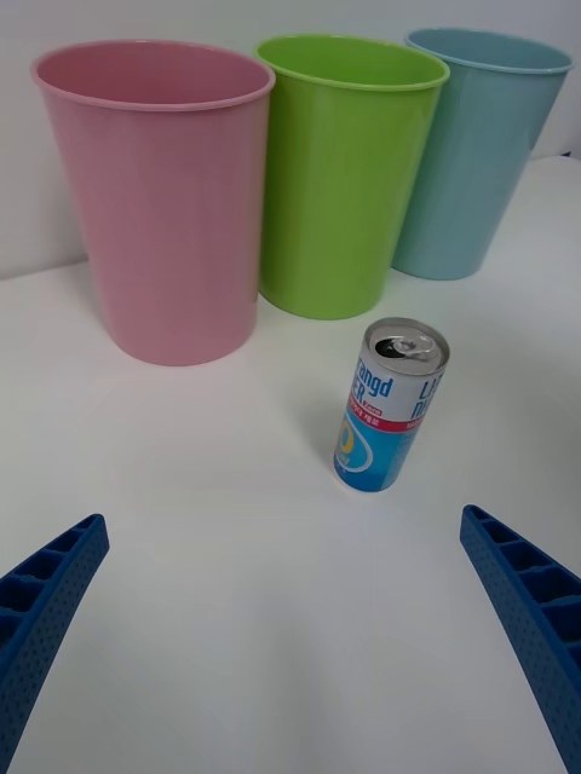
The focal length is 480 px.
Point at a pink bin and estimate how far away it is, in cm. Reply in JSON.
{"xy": [166, 173], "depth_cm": 30.8}
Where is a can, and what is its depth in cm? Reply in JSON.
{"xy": [398, 371], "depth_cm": 27.4}
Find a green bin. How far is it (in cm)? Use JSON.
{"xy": [345, 140], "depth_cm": 37.0}
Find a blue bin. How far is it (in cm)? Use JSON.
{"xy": [493, 105], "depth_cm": 42.8}
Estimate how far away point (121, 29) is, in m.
0.413
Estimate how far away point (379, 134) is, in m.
0.368
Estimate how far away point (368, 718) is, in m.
0.256
